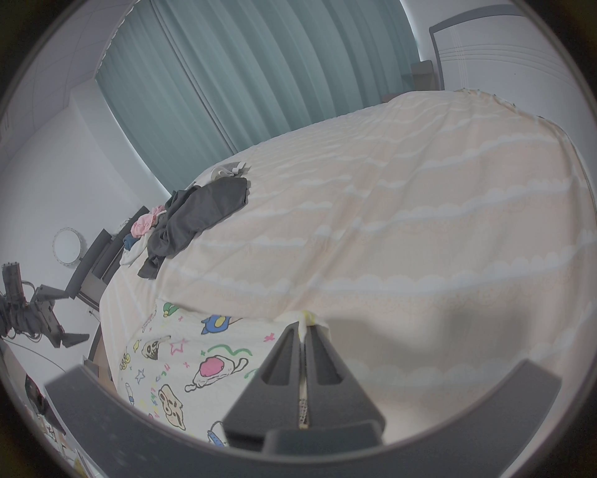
Quick one: depth of pixel [325, 169]? Its depth is about 33.9 cm.
Quick one: pixel [294, 149] or pixel [240, 328], which is farther out from the camera? Pixel [294, 149] lies farther out.
Give me the range from the camera to pixel [187, 335]. It's about 13.5 cm away.
Give me the direct distance from pixel [222, 286] to pixel [187, 335]. Around 9.7 cm, point to point.
Compute the depth of pixel [222, 286] in camera coordinates. About 22.7 cm.
What's the depth of pixel [336, 119] in this frame? 75.8 cm, roughly.
What depth does the camera see pixel [267, 203] at? Somewhere near 33.5 cm.
What's the spatial distance between pixel [267, 203] and pixel [240, 328]? About 25.9 cm, straight-line.
